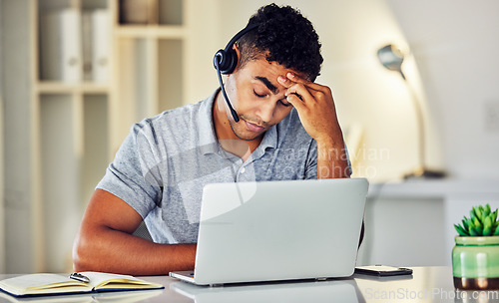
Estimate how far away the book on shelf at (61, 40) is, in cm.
440.5
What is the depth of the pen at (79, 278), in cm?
220.8
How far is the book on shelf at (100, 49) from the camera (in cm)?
445.4
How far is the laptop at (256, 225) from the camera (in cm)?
220.3
